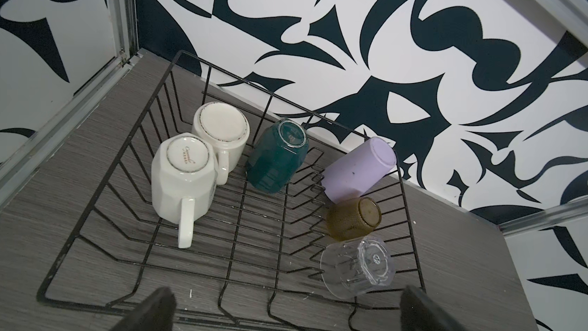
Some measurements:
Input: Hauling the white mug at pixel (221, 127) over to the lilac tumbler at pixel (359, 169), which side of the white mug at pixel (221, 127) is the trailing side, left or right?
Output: left
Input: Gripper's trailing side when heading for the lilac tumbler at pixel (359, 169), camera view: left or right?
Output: left
